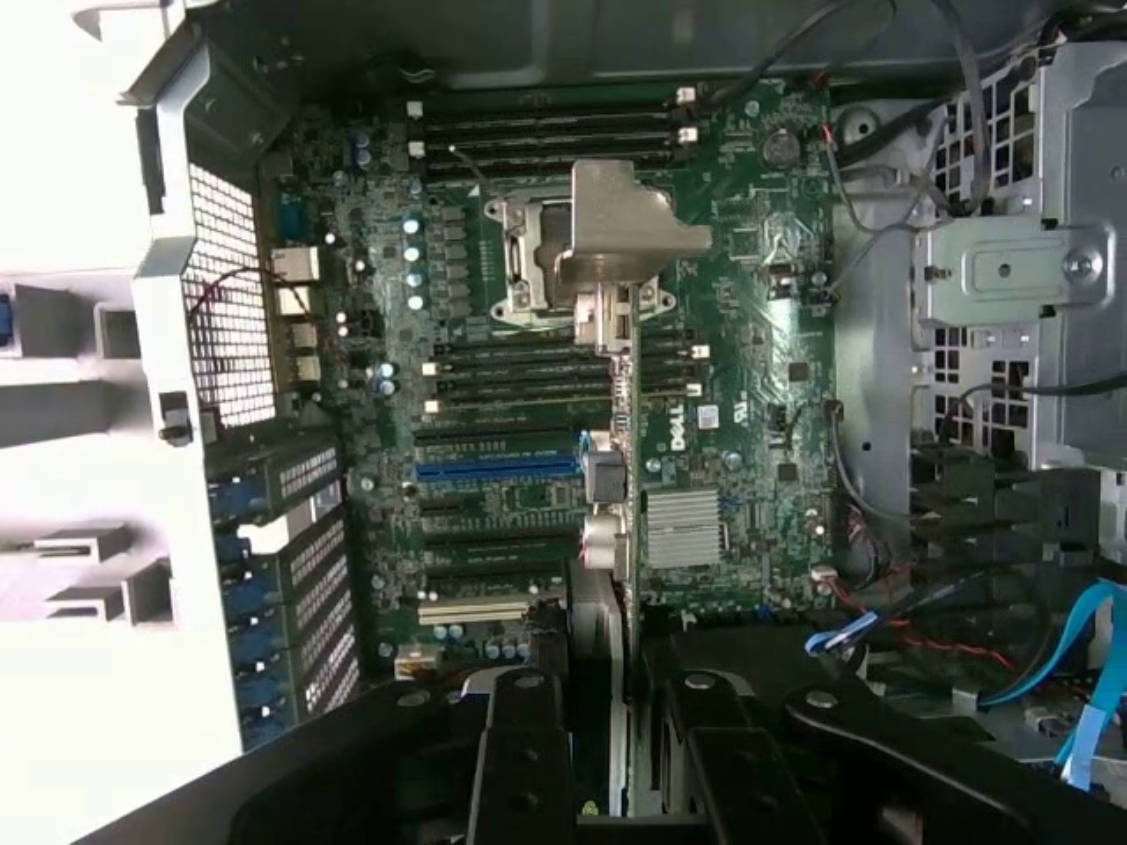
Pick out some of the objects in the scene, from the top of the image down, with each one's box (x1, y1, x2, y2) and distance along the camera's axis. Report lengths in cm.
- green motherboard: [273, 83, 836, 672]; 39.2 cm
- gray plastic part: [0, 282, 83, 359]; 37.6 cm
- gray plastic part: [95, 303, 141, 359]; 36.5 cm
- gray plastic part: [0, 382, 116, 449]; 33.7 cm
- silver heatsink: [645, 489, 720, 569]; 40.2 cm
- gray plastic part: [33, 525, 132, 565]; 38.8 cm
- gray plastic part: [122, 560, 173, 625]; 38.6 cm
- blue flat cable: [981, 581, 1127, 790]; 25.4 cm
- gray plastic part: [48, 586, 125, 621]; 39.1 cm
- blue flat cable: [805, 611, 880, 657]; 31.6 cm

